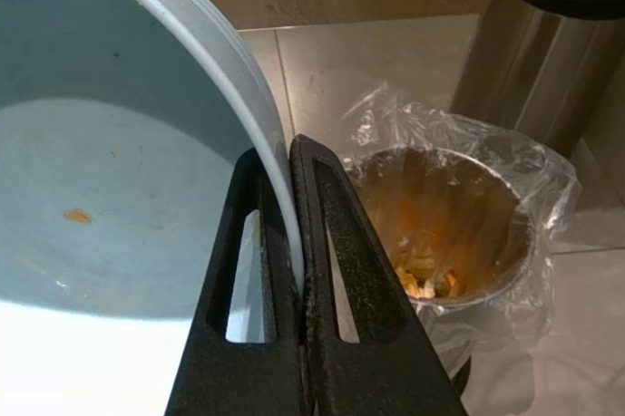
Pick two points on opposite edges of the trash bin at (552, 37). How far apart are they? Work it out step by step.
Physical size: about 19.1 cm
Edge pixels: (485, 11), (617, 62)
Size in the image = sqrt((617 - 485)^2 + (62 - 11)^2) = 142 px
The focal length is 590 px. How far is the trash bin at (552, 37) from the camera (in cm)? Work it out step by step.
Depth = focal length * physical size / size in the image = 590 * 19.1 / 142 = 79.4 cm
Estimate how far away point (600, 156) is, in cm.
96.3
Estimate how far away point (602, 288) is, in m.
0.831
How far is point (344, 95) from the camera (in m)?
1.118
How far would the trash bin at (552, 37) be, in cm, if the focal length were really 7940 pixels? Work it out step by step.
Depth = focal length * physical size / size in the image = 7940 * 19.1 / 142 = 1068.0 cm
